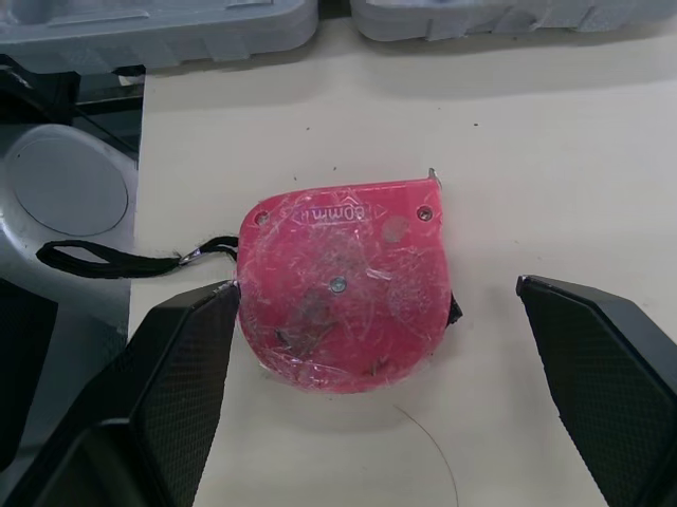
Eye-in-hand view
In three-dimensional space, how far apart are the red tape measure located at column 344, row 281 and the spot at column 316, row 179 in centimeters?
4.7 centimeters
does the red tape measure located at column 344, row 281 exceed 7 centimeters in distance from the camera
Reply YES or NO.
YES
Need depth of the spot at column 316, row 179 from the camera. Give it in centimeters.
13.7 centimeters
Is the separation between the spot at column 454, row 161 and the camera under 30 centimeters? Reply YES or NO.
YES
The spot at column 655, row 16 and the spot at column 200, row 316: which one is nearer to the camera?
the spot at column 200, row 316
